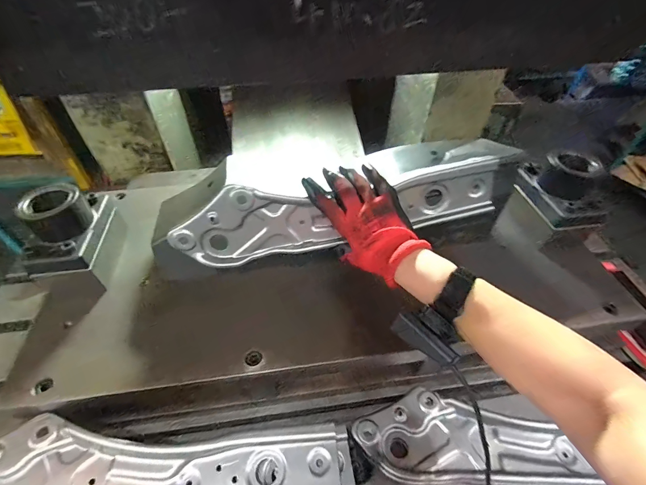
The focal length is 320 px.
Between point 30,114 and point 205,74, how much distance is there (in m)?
0.495

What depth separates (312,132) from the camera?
3.744 ft

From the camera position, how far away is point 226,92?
1.101 meters

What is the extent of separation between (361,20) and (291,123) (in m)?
0.367

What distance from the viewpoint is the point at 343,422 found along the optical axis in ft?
1.535

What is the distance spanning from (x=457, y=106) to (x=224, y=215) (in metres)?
0.770

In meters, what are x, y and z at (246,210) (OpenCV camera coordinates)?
(-0.099, -0.041, 0.417)

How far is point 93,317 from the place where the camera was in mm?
438

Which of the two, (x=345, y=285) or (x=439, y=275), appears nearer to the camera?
(x=439, y=275)

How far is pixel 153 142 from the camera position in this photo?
0.783 m

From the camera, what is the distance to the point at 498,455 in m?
0.428

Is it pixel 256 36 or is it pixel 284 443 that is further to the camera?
pixel 256 36

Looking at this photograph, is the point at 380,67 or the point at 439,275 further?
the point at 380,67

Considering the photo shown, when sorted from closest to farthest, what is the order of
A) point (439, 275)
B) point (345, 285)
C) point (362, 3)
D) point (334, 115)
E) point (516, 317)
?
point (516, 317), point (439, 275), point (345, 285), point (362, 3), point (334, 115)

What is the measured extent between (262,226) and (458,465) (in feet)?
1.327

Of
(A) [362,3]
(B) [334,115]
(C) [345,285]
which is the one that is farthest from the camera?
(B) [334,115]

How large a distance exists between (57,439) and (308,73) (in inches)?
42.85

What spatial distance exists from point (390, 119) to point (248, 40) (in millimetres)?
511

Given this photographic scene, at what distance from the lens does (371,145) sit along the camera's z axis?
3.815 feet

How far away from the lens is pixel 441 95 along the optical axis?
3.031ft

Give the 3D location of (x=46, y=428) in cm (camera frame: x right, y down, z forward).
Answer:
(-31.9, 21.5, 36.4)

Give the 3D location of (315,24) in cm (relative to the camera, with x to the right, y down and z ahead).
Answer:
(-2.3, -66.0, 99.3)

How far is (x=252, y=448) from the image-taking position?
365 millimetres
